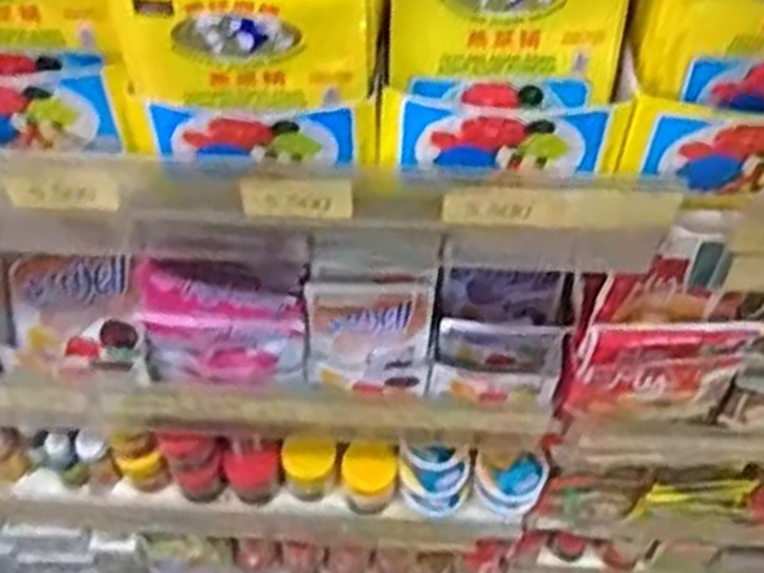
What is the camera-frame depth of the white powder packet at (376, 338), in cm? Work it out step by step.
Opposite edges: (307, 333), (432, 333)
Physical size parallel to the image plane ≈ 8.0 cm
Size in the image = 432 - 307 = 125 px
Focal length ≈ 1010 px
Distance from the camera = focal length * physical size / size in the image = 1010 * 8.0 / 125 = 64.6 cm
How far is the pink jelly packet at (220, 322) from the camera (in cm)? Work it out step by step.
Opposite edges: (140, 321), (305, 321)
Physical size parallel to the image plane ≈ 10.5 cm
Size in the image = 305 - 140 = 165 px
Distance from the camera = focal length * physical size / size in the image = 1010 * 10.5 / 165 = 64.3 cm
